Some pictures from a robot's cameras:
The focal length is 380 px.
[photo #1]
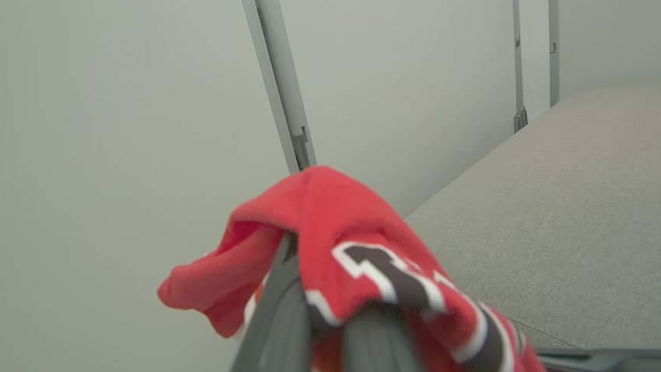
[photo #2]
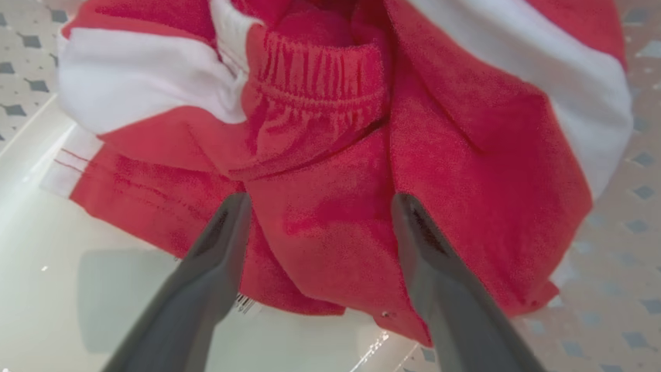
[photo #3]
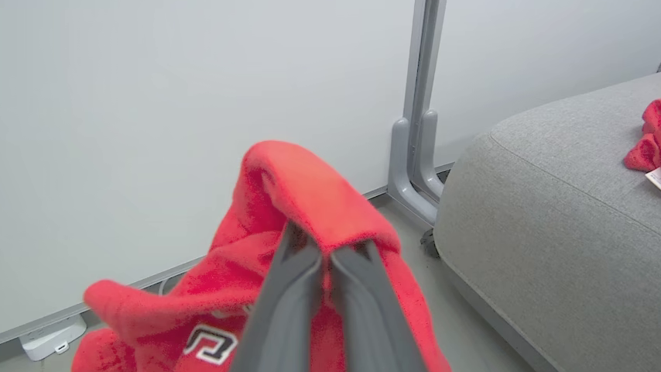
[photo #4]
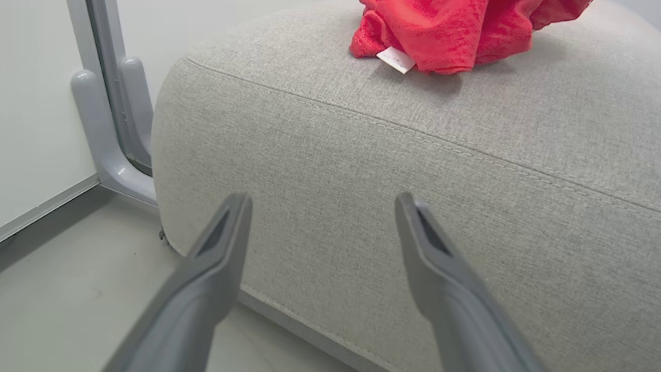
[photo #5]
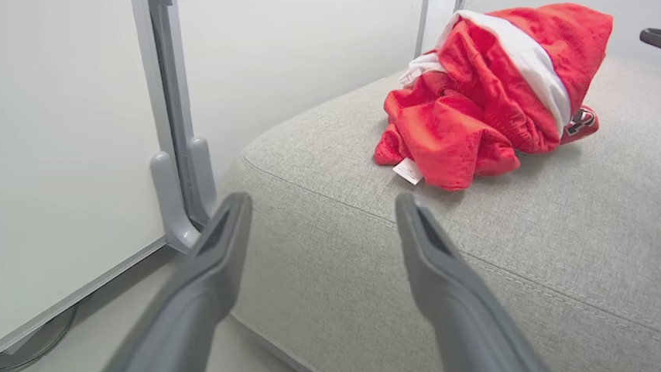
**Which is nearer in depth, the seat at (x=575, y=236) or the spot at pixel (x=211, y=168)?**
The seat at (x=575, y=236).

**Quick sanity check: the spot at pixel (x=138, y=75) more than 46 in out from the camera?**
No.

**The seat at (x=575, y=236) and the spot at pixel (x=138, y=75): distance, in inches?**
23.4 in.

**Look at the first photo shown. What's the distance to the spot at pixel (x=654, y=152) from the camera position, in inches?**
24.3 in.

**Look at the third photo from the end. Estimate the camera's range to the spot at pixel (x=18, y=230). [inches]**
20.4 in.

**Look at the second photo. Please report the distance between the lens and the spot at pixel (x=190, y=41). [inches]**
4.9 in.

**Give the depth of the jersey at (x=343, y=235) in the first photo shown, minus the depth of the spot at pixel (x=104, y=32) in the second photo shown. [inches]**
-1.7 in.

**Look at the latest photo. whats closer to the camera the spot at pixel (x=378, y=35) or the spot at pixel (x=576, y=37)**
The spot at pixel (x=576, y=37).

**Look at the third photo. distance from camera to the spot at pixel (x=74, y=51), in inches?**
17.6 in.

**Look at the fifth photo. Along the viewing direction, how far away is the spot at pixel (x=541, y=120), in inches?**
12.4 in.

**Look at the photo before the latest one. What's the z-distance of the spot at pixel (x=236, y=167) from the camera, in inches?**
12.6 in.

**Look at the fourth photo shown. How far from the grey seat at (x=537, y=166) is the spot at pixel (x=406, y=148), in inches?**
3.2 in.

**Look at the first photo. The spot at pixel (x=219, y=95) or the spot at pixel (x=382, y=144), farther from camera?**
The spot at pixel (x=382, y=144).

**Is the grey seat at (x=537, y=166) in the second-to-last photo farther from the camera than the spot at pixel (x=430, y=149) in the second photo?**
Yes.

